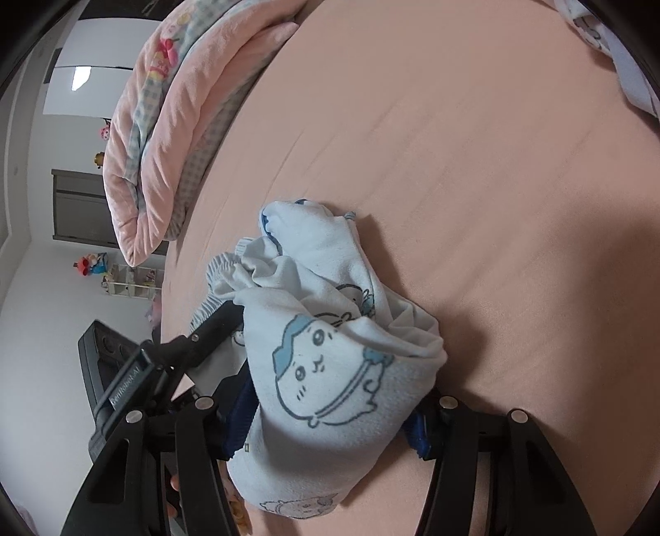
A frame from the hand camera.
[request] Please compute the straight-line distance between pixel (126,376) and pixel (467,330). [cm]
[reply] My estimate is 16.6 cm.
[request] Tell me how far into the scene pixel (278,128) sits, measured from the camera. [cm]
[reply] I'd say 23.3 cm.
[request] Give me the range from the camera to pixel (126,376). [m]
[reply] Depth: 0.101 m.
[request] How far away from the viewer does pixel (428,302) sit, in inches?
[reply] Around 3.6 in.
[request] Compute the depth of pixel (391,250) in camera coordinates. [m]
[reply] Somewhere near 0.107 m.
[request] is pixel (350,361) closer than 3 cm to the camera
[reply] nope
